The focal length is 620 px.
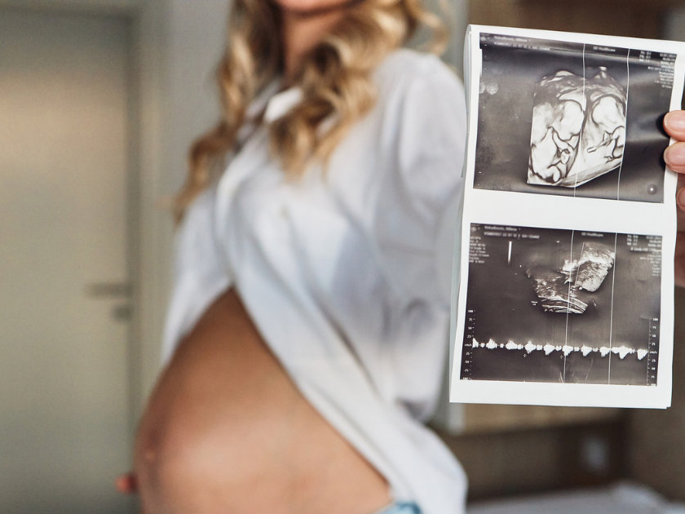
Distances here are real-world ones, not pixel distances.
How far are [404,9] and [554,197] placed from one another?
1.99ft

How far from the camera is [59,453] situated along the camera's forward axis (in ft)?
7.15

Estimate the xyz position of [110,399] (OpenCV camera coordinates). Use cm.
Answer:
(-80, 50, 223)

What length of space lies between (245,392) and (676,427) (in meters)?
0.99

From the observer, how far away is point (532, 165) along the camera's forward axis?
352 mm

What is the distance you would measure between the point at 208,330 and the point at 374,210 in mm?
251

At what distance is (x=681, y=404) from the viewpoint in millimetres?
1199

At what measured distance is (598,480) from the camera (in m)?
1.50

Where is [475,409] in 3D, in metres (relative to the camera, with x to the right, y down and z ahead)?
(0.30, 0.34, 1.35)

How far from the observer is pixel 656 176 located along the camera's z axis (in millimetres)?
361

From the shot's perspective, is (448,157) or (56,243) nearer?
(448,157)

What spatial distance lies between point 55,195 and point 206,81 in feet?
2.02

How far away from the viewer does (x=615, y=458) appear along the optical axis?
1488 millimetres

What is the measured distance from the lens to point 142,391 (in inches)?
87.1

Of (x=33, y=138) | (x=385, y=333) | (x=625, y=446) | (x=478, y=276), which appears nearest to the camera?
(x=478, y=276)

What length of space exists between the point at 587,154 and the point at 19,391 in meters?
2.19

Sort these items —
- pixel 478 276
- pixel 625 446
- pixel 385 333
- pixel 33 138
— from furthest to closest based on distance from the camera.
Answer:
pixel 33 138 → pixel 625 446 → pixel 385 333 → pixel 478 276

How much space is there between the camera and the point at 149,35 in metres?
2.07

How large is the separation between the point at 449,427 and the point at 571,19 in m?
0.91

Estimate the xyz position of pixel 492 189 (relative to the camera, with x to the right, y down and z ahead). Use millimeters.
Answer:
(86, -39, 351)

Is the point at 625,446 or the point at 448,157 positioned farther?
the point at 625,446

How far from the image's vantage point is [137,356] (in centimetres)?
224

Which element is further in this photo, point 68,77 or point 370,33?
point 68,77
